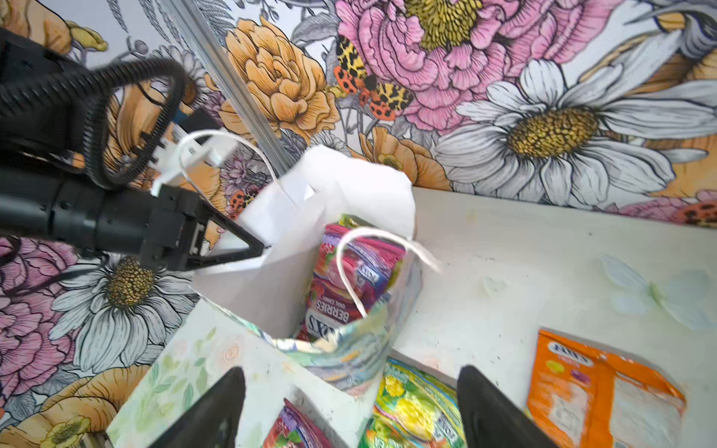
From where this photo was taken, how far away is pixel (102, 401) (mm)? 504
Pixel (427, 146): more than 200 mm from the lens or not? yep
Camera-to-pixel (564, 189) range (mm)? 421
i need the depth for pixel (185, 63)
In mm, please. 507
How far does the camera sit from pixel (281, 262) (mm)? 313
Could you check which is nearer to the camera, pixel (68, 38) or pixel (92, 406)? pixel (68, 38)
